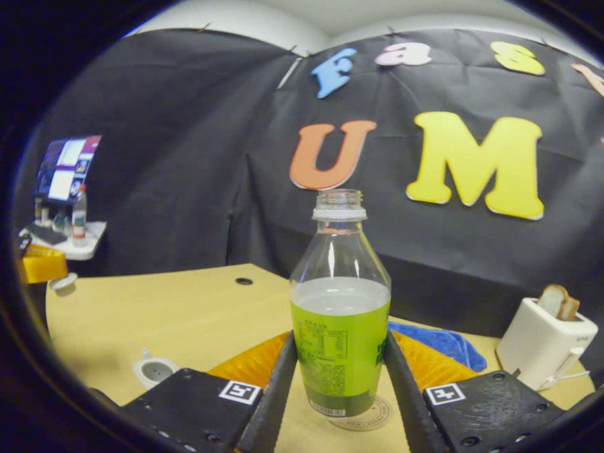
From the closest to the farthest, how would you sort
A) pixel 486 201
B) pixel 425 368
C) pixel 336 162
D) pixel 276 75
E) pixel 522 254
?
1. pixel 425 368
2. pixel 522 254
3. pixel 486 201
4. pixel 336 162
5. pixel 276 75

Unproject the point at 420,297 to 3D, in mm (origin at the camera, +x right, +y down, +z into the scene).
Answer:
(283, 196, 457)

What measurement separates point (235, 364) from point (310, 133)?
0.877 m

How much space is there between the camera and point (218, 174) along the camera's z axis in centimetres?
94.8

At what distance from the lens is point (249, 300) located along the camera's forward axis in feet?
1.848

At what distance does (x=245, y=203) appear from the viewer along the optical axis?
3.233ft

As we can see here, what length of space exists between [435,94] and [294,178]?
0.600 metres

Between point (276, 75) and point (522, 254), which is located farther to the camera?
point (276, 75)

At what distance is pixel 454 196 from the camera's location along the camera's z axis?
1.420ft

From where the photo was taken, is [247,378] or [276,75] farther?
[276,75]

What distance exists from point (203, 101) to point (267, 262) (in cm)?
92.0

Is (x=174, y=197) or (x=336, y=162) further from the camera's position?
(x=174, y=197)

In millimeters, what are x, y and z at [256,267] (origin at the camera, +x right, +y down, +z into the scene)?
(-187, 183, 874)

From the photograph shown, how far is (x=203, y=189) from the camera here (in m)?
0.900

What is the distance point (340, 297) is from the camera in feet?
0.330

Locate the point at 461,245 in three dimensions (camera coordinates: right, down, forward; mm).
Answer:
(357, 47, 406)

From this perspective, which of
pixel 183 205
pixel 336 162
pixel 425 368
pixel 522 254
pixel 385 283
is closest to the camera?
pixel 425 368

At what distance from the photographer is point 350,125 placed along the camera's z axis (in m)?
0.689

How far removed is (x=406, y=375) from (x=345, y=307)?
0.049 meters

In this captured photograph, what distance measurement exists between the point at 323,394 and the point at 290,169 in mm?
821

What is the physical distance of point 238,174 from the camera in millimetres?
1029

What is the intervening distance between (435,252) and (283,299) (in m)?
0.427

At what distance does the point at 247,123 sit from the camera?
3.301ft
